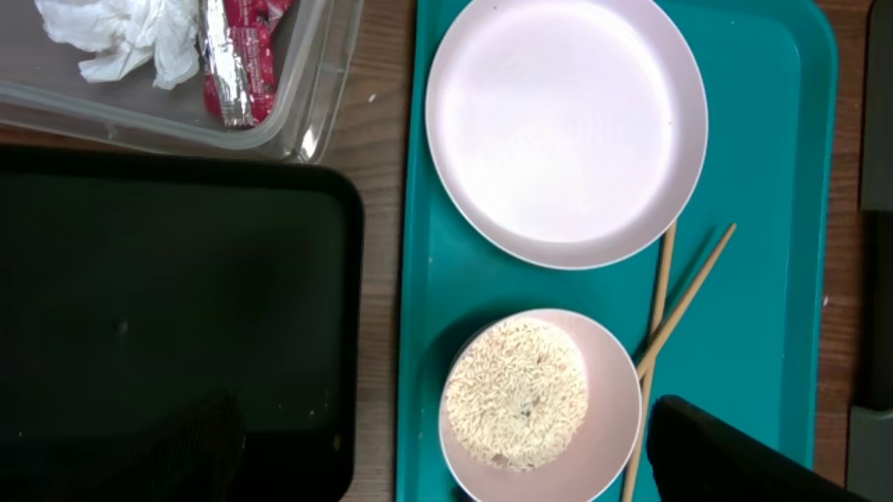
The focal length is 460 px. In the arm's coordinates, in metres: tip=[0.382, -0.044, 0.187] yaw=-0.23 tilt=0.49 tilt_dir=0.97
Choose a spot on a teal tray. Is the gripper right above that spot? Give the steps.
Teal tray: at (740, 356)
Going straight down, the gripper lands at: (387, 303)
Gap right in the image ≈ 0.257 m
Gap up in the image ≈ -0.040 m
Image right, in the arm's axes = (cos(yaw), sin(yaw)) = (cos(-0.23), sin(-0.23)) = (0.974, -0.228)
Image up, in the arm's axes = (-sin(yaw), cos(yaw)) = (0.228, 0.974)
Move = gap right × image right + gap up × image up = 0.257 × (0.974, -0.228) + (-0.040) × (0.228, 0.974) = (0.241, -0.098) m
Goal = tip + move = (0.382, -0.044) + (0.241, -0.098) = (0.623, -0.142) m
Length of the move = √(0.241² + (-0.098)²) = 0.260 m
Lined up (within 0.02 m)? 0.260 ≥ 0.02, so no
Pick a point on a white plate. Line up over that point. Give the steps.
White plate: at (565, 105)
Going straight down, the gripper lands at: (387, 303)
Gap right in the image ≈ 0.113 m
Gap up in the image ≈ 0.129 m
Image right, in the arm's axes = (cos(yaw), sin(yaw)) = (cos(-0.23), sin(-0.23)) = (0.974, -0.228)
Image up, in the arm's axes = (-sin(yaw), cos(yaw)) = (0.228, 0.974)
Move = gap right × image right + gap up × image up = 0.113 × (0.974, -0.228) + 0.129 × (0.228, 0.974) = (0.139, 0.100) m
Goal = tip + move = (0.382, -0.044) + (0.139, 0.100) = (0.521, 0.056) m
Length of the move = √(0.139² + 0.100²) = 0.171 m
Already lined up (within 0.02 m)? 0.171 ≥ 0.02, so no
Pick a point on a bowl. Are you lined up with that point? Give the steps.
Bowl: at (578, 474)
Going straight down, the gripper lands at: (387, 303)
Gap right in the image ≈ 0.113 m
Gap up in the image ≈ -0.100 m
Image right, in the arm's axes = (cos(yaw), sin(yaw)) = (cos(-0.23), sin(-0.23)) = (0.974, -0.228)
Image up, in the arm's axes = (-sin(yaw), cos(yaw)) = (0.228, 0.974)
Move = gap right × image right + gap up × image up = 0.113 × (0.974, -0.228) + (-0.100) × (0.228, 0.974) = (0.087, -0.123) m
Goal = tip + move = (0.382, -0.044) + (0.087, -0.123) = (0.469, -0.167) m
Length of the move = √(0.087² + (-0.123)²) = 0.151 m
Lined up (within 0.02 m)? 0.151 ≥ 0.02, so no
